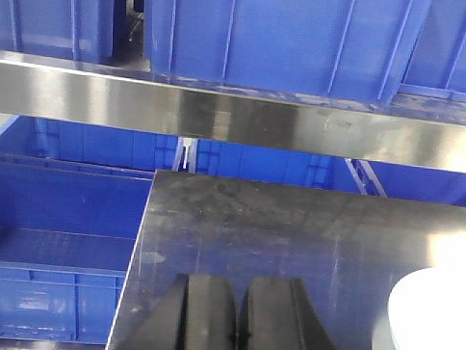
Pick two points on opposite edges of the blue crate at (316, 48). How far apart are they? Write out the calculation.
Actual size ~ 31.8 cm
Endpoints: (146, 48), (412, 48)
Apparent size = 412 - 146 = 266 px
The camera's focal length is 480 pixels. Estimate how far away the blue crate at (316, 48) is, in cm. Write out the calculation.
Depth = focal length * actual size / apparent size = 480 * 31.8 / 266 = 57.4 cm
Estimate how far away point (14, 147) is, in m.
1.172
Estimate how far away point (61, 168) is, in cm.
105.3
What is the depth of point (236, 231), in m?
0.491
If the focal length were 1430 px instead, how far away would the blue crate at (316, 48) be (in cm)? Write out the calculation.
Depth = focal length * actual size / apparent size = 1430 * 31.8 / 266 = 171.0 cm
